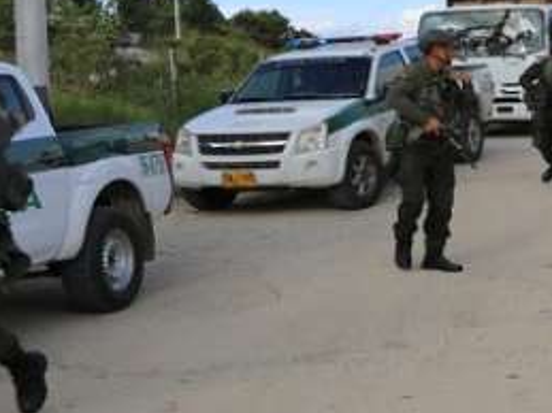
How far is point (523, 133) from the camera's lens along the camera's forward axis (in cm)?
2118

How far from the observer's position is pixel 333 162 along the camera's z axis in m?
11.9

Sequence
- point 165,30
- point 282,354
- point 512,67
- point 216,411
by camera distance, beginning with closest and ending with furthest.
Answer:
point 216,411
point 282,354
point 512,67
point 165,30

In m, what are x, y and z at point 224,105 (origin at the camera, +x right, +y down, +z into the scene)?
(-0.55, -1.09, 13.45)

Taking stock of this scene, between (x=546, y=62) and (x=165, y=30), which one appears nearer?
(x=546, y=62)

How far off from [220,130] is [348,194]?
140 cm

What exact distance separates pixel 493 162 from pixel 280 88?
4155 millimetres

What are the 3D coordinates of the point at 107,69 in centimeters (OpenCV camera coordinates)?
(-289, -237, 2158)

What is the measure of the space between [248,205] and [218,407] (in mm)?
7622

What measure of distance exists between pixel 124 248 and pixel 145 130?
86 cm

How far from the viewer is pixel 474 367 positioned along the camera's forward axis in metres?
6.09

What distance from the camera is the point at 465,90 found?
8940 millimetres

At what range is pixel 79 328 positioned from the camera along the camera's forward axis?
7414 millimetres

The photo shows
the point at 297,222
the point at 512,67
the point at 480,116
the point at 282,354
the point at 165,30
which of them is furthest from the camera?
the point at 165,30

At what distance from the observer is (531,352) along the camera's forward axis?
6342 millimetres

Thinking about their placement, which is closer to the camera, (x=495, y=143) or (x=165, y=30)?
(x=495, y=143)

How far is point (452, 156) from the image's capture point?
8673mm

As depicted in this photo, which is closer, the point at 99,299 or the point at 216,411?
the point at 216,411

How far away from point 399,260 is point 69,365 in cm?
298

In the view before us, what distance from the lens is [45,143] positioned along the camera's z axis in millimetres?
7238

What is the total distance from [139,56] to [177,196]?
31.3ft

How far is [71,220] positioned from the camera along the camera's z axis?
735 centimetres

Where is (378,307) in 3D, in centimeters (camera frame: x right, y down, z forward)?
(62, 61, 757)
